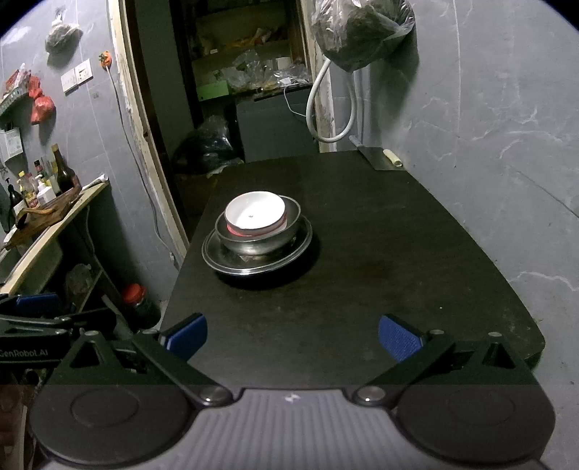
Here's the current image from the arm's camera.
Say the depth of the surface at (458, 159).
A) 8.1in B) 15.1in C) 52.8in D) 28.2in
B) 15.1in
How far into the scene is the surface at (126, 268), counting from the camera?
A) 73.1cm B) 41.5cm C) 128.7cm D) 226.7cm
C) 128.7cm
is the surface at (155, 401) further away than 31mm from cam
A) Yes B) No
A) Yes
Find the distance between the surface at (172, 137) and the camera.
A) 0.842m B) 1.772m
B) 1.772m
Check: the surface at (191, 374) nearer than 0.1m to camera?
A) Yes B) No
A) Yes
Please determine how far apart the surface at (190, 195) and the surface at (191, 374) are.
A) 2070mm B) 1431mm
A) 2070mm
